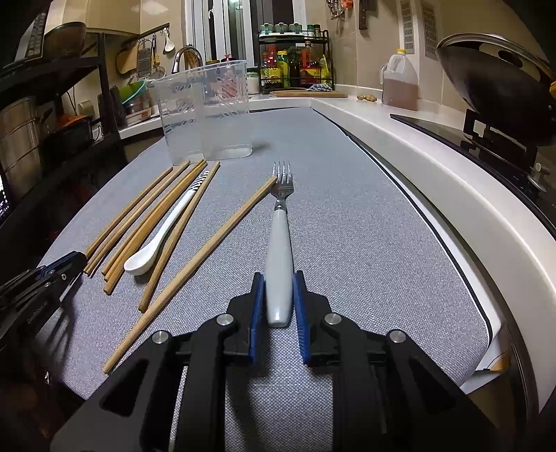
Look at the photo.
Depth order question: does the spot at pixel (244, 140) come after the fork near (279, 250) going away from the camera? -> Yes
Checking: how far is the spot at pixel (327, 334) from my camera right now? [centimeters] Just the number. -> 7.2
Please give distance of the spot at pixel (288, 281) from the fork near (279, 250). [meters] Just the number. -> 0.027
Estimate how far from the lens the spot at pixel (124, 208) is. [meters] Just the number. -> 0.220
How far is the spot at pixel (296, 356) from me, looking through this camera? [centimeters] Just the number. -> 9.5
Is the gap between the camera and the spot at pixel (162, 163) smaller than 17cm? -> No
